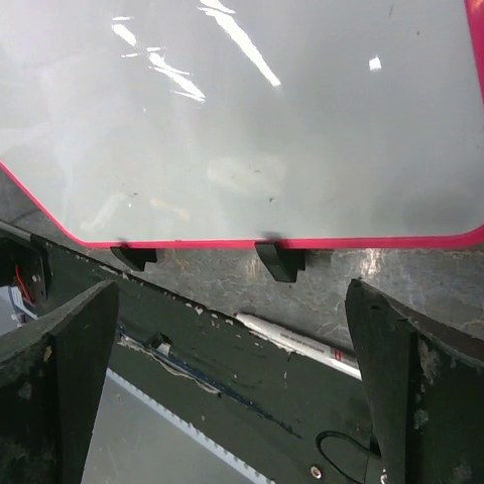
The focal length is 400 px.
Tell the distance of the fingers tips to the whiteboard located at (157, 123). No need to be exact. Say it as you would aloud.
Answer: ninety-two millimetres
